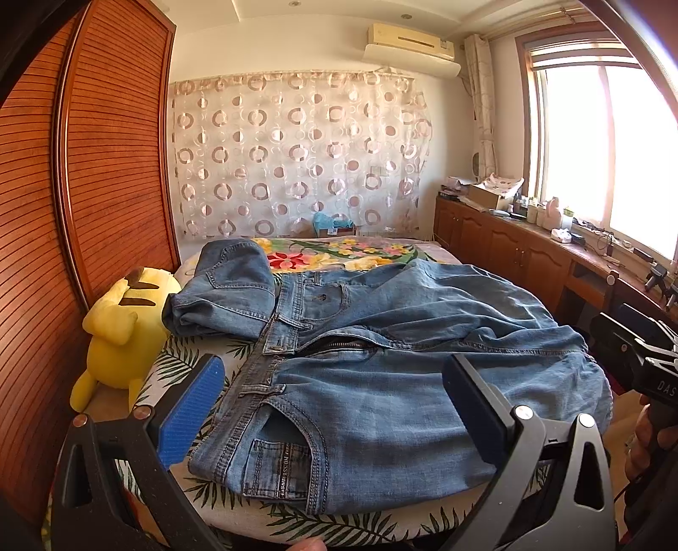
1. In this picture, how far from the camera is the spot at (244, 318), in centimetres? Round it. Spell it out.
thirty-four centimetres
2. How far is the spot at (510, 274) from where the picture was taken, in centimetres? Round it. Spell it out.
one hundred thirty-eight centimetres
3. Which would the camera see as farther away: the spot at (404, 253) or the spot at (470, 87)?
the spot at (470, 87)
4. How far is the spot at (173, 105) from me, looking through this camera, in centimetres? Round it. Spell it out.
one hundred forty-nine centimetres
5. Are the camera and the spot at (198, 461) separated by more than 7.8 centimetres?
yes
